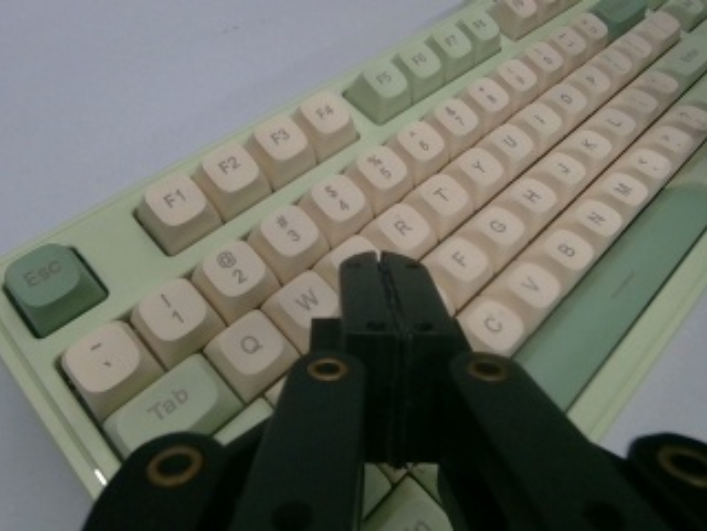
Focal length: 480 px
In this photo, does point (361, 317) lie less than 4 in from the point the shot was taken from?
Yep.
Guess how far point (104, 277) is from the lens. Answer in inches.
It's 4.9 in away.
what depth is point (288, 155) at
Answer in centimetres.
14.6 cm, roughly.
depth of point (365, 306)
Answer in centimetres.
Maybe 8.0 cm.
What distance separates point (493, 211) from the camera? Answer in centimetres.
Its depth is about 15.3 cm.
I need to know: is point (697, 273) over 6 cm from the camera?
Yep.
